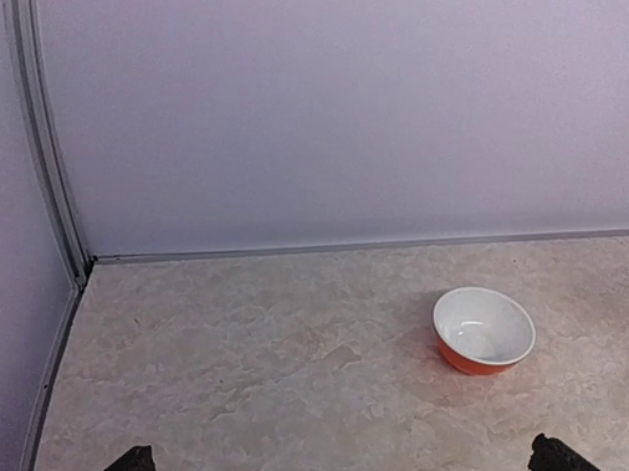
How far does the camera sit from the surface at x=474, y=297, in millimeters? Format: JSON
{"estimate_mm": 486}
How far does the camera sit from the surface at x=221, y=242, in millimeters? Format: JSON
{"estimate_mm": 642}
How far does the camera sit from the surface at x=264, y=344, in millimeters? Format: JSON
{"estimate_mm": 485}
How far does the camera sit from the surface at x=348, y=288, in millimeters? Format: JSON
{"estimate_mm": 566}
